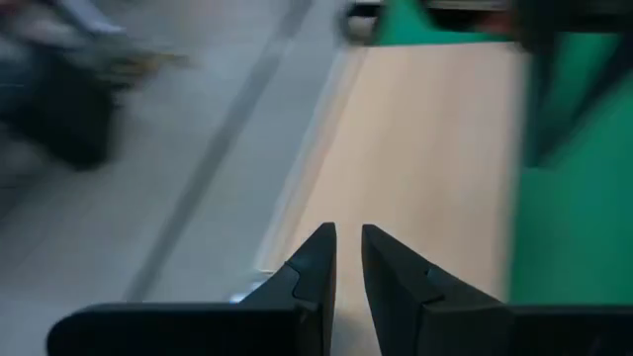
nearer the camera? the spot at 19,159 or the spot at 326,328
the spot at 326,328
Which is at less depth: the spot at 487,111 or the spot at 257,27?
the spot at 487,111
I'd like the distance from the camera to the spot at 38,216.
around 1.97 metres
